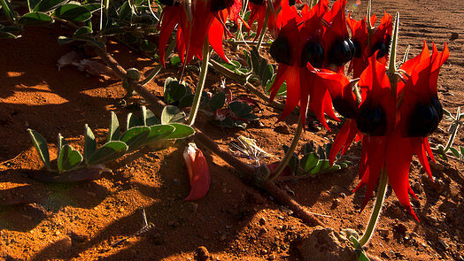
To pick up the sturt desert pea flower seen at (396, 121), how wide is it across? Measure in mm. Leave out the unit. 46
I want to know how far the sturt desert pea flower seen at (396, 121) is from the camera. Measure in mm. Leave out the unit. 283
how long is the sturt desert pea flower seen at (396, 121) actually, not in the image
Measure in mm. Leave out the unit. 86
